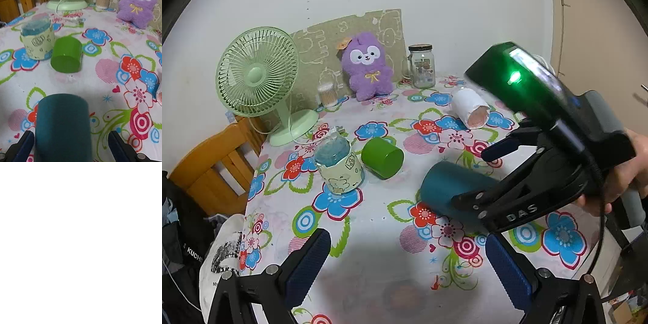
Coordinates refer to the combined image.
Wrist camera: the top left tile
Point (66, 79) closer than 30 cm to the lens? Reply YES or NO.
YES.

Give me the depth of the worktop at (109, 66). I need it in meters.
0.235

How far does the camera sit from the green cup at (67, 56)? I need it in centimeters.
17.9

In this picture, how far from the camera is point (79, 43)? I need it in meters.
0.206

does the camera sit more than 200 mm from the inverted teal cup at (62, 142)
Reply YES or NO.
NO.

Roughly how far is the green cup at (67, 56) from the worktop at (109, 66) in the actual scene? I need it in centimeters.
9.7

